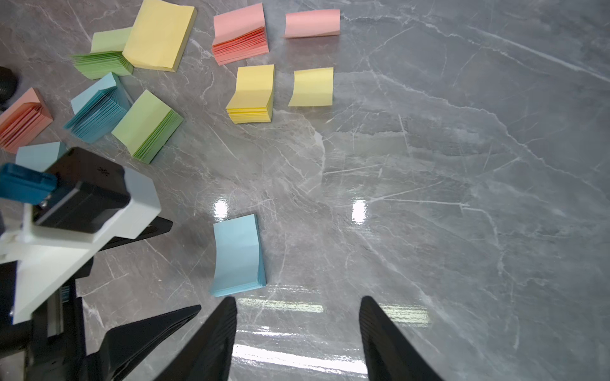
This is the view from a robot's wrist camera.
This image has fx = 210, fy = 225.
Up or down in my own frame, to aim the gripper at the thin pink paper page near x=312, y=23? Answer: up
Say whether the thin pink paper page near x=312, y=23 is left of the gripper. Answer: no
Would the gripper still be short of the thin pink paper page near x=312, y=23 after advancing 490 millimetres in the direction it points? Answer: no
